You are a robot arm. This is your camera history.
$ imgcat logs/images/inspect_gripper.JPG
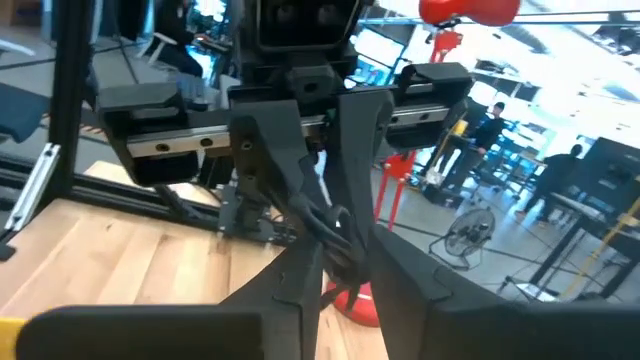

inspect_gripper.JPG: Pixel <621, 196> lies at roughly 228 cm from the camera.
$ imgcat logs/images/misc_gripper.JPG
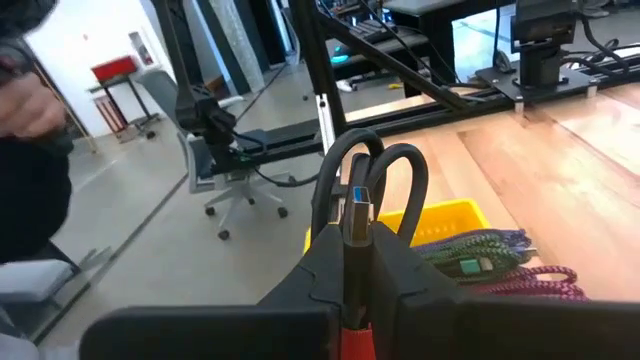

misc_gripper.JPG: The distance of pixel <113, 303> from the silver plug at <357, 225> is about 215 cm.
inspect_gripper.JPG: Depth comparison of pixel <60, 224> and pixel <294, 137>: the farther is pixel <60, 224>.
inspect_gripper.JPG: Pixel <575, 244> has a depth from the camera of 286 cm.
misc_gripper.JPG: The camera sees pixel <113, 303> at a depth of 179 cm.
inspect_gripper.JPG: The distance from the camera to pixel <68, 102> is 53 cm.
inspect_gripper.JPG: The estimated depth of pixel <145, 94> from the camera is 14 cm.
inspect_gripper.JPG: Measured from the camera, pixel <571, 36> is 435 cm away.
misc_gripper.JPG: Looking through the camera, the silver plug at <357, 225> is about 9 cm away.
